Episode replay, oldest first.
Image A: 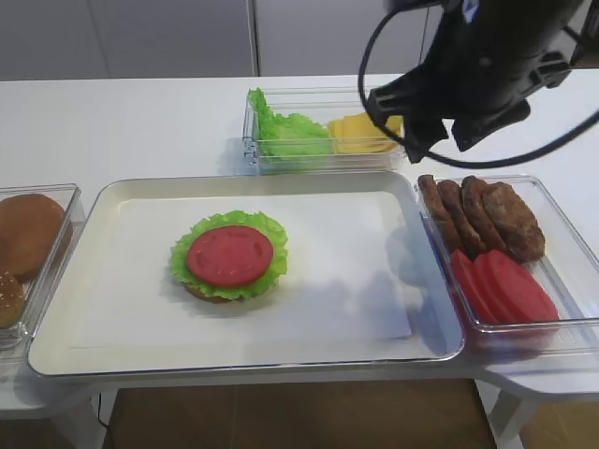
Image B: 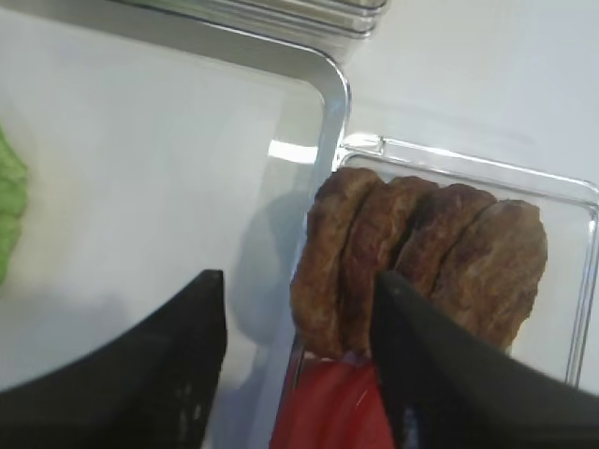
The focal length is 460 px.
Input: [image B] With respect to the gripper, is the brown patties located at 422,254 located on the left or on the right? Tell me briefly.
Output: right
